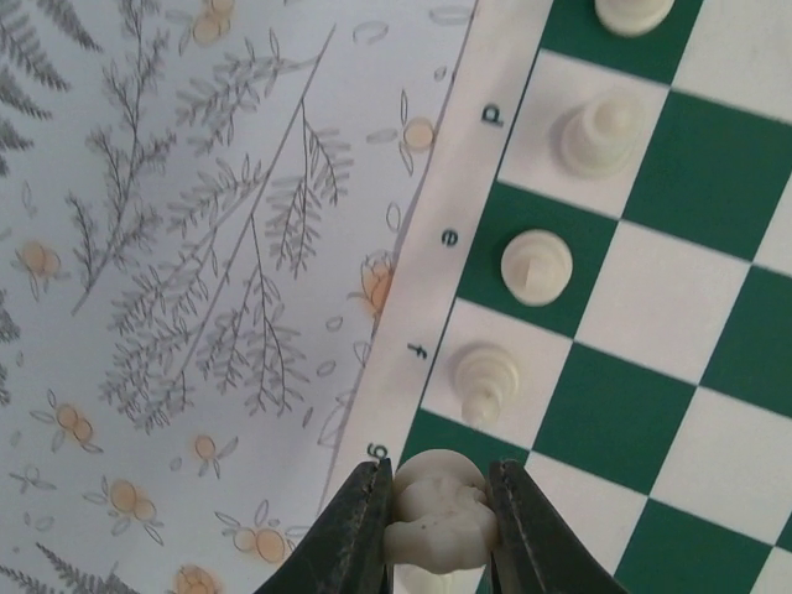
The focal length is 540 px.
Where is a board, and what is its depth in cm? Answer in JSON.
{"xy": [722, 426], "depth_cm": 15.3}
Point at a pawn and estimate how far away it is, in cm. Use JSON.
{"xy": [602, 130], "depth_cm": 14.2}
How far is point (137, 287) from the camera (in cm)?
18.7
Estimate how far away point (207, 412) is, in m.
0.19
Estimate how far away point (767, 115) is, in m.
0.14
